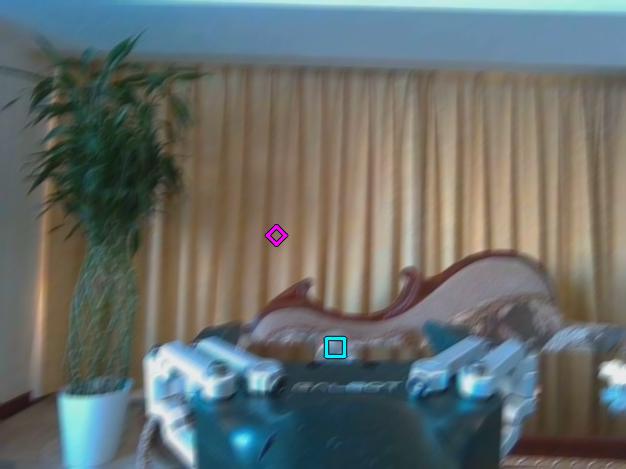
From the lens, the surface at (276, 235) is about 9 ft away.
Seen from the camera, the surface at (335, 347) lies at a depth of 2 ft.
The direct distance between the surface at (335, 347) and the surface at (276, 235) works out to 7 ft.
